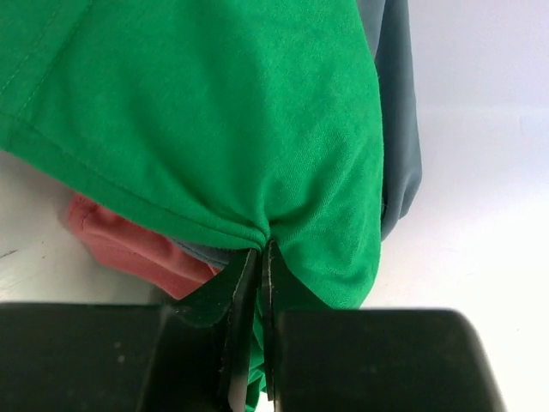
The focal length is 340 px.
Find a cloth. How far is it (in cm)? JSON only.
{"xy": [121, 92], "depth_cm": 10.6}
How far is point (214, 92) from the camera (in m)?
0.113
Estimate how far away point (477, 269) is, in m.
0.395
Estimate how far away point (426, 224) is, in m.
0.393
